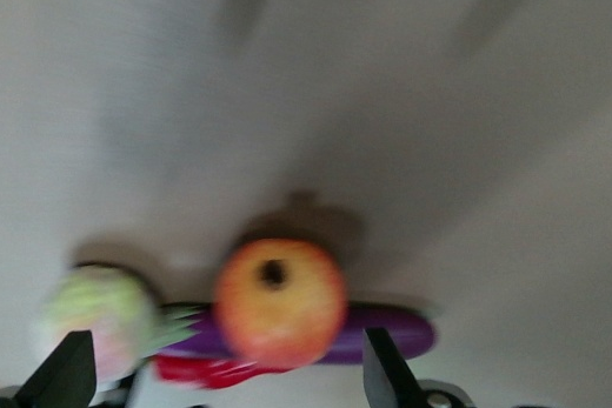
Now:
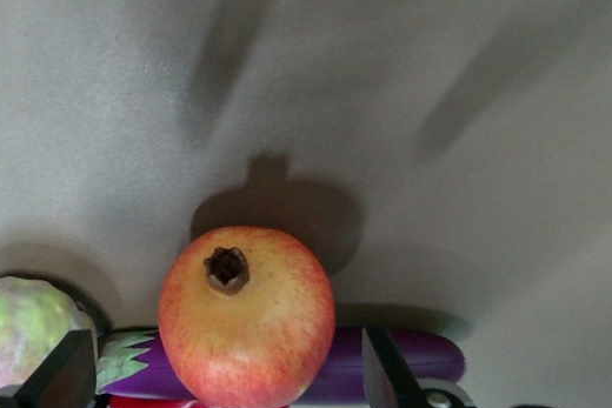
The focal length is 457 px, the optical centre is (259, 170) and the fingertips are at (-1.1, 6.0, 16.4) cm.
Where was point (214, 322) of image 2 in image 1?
[262, 309]
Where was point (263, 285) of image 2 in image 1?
[297, 285]
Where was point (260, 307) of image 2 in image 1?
[295, 301]
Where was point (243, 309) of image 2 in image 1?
[282, 302]
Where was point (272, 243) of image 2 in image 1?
[303, 254]
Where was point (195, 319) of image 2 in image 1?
[249, 307]
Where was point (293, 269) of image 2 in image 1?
[318, 274]
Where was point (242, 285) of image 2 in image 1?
[282, 285]
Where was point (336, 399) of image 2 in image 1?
[337, 361]
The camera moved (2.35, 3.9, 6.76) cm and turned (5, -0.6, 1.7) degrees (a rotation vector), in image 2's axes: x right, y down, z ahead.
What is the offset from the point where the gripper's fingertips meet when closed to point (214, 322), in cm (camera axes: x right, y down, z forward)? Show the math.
In image 1: (262, 309)
Lens distortion: small
With the camera's turn undone = (262, 309) rotated by (-5, 0.6, -1.7) degrees = (272, 354)
Shift in x = 272 - 214 = 58 px
Pixels from centre = 272 - 259 = 13 px
Depth = (focal length × move right - pixels from centre × move ahead) / shift = (457 × 2.35 - 13 × 6.76) / 58 = (1073.95 - 87.88) / 58 = 986.07 / 58 = 17.0 cm
Right of the camera = (x - centre x) × depth / focal length = (214 - 259) × 17.0 / 457 = -1.7 cm
Down from the camera = (y - centre y) × depth / focal length = (322 - 170) × 17.0 / 457 = 5.7 cm
From the fingertips = (right, down, depth) - fingertips = (-1.7, 5.7, 17.0) - (-1.1, 6.0, 16.4) = (-0.6, -0.3, 0.6) cm
Would the fingertips close on that exact spot? maybe
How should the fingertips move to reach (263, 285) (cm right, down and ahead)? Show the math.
In image 1: (297, 285)
Lens distortion: small
With the camera's turn undone = (297, 285) rotated by (-5, 0.6, -1.7) degrees = (307, 327)
Shift in x = 307 - 263 = 44 px
Pixels from centre = 307 - 259 = 48 px
Depth = (focal length × move right - pixels from centre × move ahead) / shift = (457 × 2.35 - 48 × 6.76) / 44 = (1073.95 - 324.48) / 44 = 749.47 / 44 = 17.0 cm
Right of the camera = (x - centre x) × depth / focal length = (263 - 259) × 17.0 / 457 = 0.1 cm
Down from the camera = (y - centre y) × depth / focal length = (285 - 170) × 17.0 / 457 = 4.3 cm
From the fingertips = (right, down, depth) - fingertips = (0.1, 4.3, 17.0) - (-1.1, 6.0, 16.4) = (1.2, -1.7, 0.6) cm
Would the fingertips close on that exact spot? maybe
